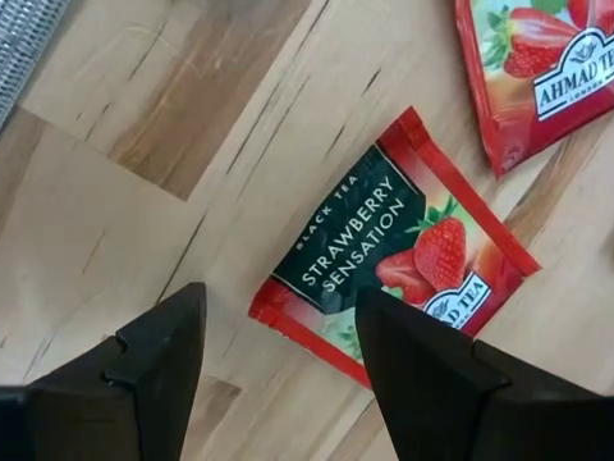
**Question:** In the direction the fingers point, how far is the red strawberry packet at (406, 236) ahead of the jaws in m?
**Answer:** 0.007 meters

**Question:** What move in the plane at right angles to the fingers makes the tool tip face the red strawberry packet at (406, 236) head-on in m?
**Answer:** right: 0.031 meters / up: 0.017 meters

